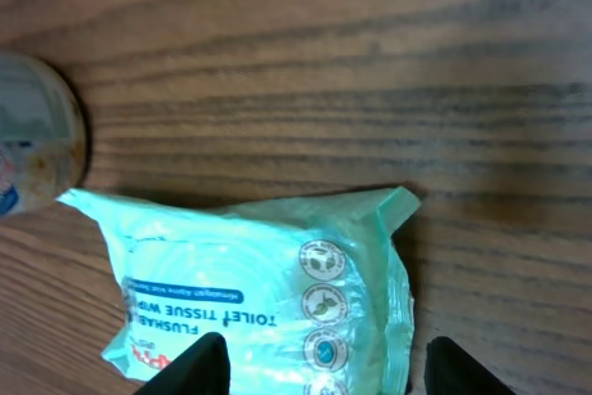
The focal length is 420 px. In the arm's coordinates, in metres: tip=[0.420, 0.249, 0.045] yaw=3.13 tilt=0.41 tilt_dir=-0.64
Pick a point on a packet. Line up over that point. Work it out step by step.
Packet: at (276, 273)
Where the gripper would land: (367, 299)
Error right in the picture ≈ -0.028 m
Error up in the picture ≈ 0.007 m
Picture right, in the arm's axes = (cos(yaw), sin(yaw)) = (cos(3.13), sin(3.13)) = (-1.000, 0.012)
Picture up, in the arm's axes = (-sin(yaw), cos(yaw)) = (-0.012, -1.000)
Move = error right × picture right + error up × picture up = -0.028 × (-1.000, 0.012) + 0.007 × (-0.012, -1.000) = (0.028, -0.007) m
Goal = tip + move = (0.420, 0.249) + (0.028, -0.007) = (0.448, 0.242) m
Distance to move = √(0.028² + (-0.007)²) = 0.029 m
Lined up before moving (within 0.02 m)? 0.029 ≥ 0.02, so no
